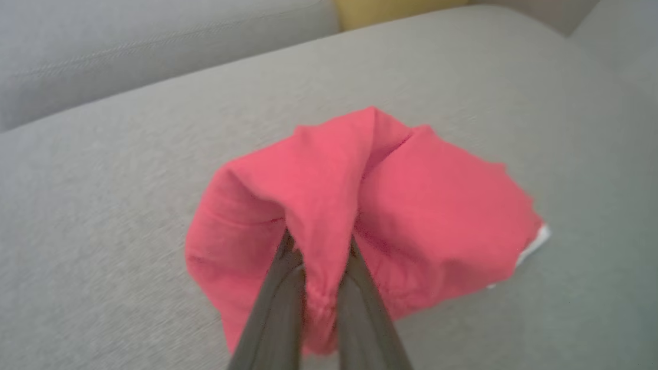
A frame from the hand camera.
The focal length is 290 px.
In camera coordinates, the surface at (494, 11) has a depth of 0.529 m.
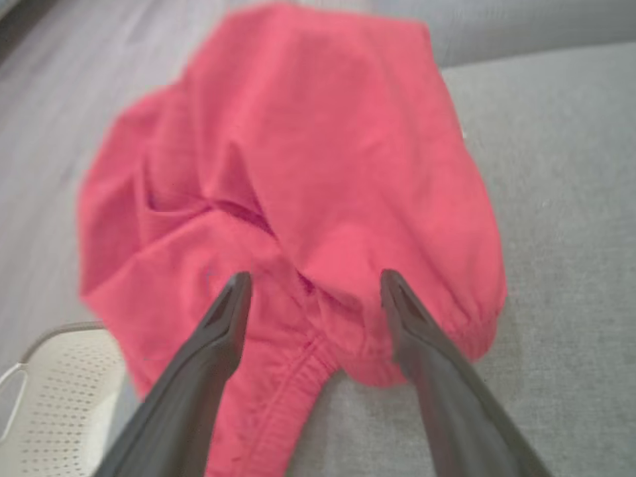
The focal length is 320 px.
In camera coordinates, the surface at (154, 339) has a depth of 0.127 m.
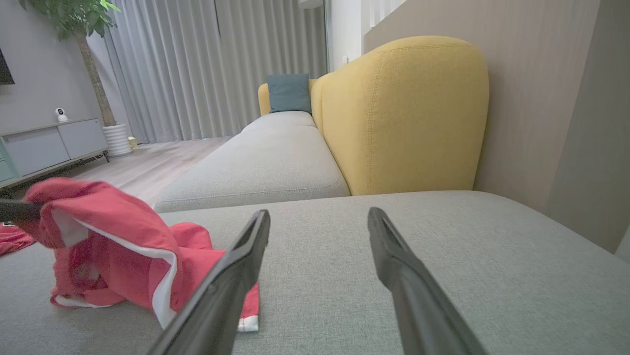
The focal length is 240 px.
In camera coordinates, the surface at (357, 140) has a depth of 0.625 m.
